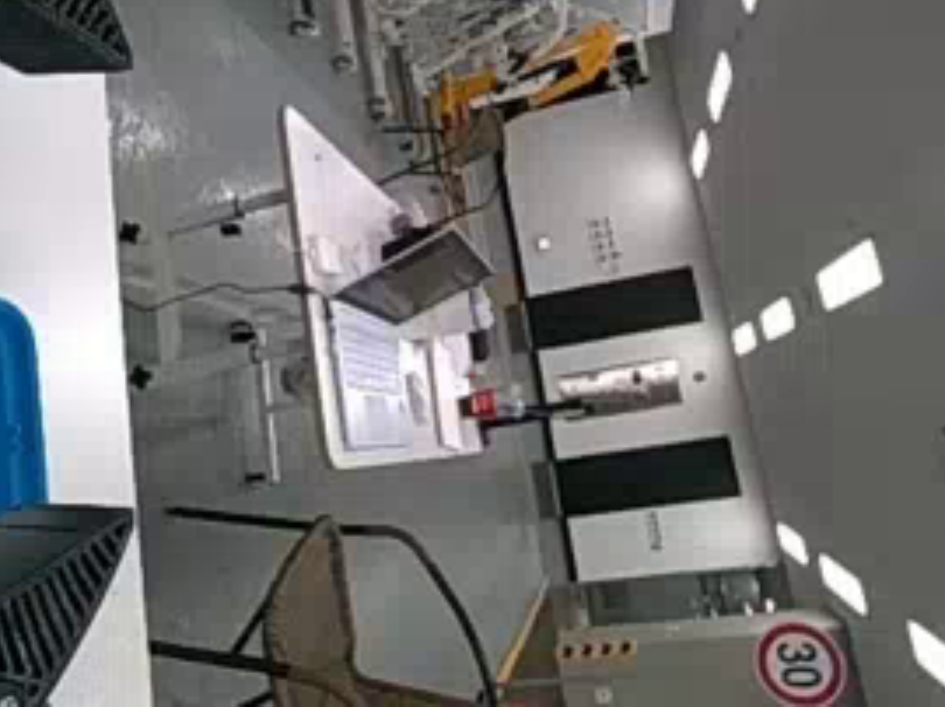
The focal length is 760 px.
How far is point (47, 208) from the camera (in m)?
0.55
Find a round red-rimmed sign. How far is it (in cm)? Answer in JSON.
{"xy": [799, 656], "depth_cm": 408.5}
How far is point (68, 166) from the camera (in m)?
0.58
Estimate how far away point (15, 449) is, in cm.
38.2
